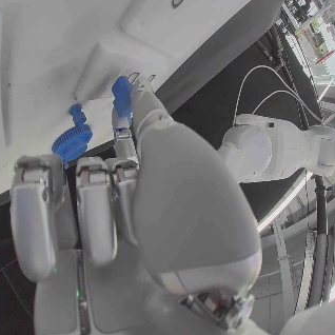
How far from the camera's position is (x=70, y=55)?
0.225ft

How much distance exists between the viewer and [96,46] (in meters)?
0.079

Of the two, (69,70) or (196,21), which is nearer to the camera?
(69,70)

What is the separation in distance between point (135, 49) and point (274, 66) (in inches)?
29.19

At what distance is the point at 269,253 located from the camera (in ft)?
7.146

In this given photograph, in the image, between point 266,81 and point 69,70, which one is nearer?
point 69,70

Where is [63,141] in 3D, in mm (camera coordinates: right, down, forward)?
(-129, -22, 146)

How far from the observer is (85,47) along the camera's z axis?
2.87 inches

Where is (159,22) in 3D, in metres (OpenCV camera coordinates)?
(-0.005, -0.095, 0.091)

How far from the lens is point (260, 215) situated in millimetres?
1081

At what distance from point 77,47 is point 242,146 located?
0.818 ft

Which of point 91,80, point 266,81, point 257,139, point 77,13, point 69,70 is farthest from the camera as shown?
point 266,81

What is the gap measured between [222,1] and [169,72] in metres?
0.119

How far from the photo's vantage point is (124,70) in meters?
0.122

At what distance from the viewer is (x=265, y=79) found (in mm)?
745

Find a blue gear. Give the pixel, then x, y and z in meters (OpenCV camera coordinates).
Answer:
(72, 141), at (-0.121, -0.023, 0.154)

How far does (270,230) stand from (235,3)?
349.4 centimetres

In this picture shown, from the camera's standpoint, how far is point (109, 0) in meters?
0.054
